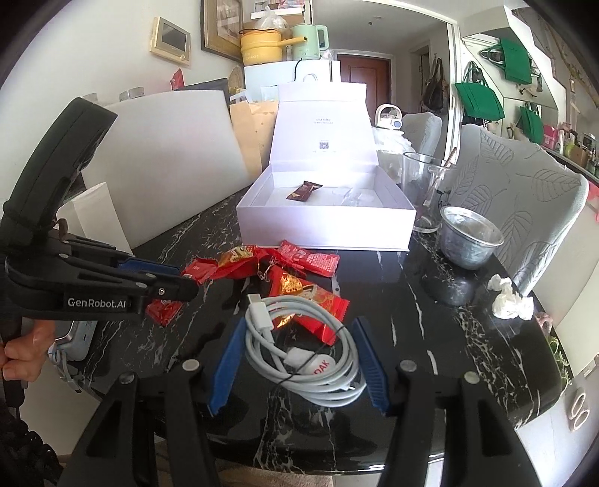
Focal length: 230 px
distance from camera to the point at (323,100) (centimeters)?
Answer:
49.0 centimeters
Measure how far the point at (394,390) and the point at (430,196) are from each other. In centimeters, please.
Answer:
29.1 centimeters
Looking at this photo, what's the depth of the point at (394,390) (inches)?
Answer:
2.5 inches
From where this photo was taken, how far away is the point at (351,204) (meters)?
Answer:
0.385 meters
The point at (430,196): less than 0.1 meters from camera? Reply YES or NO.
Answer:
NO
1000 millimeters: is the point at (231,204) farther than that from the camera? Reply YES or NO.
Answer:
NO
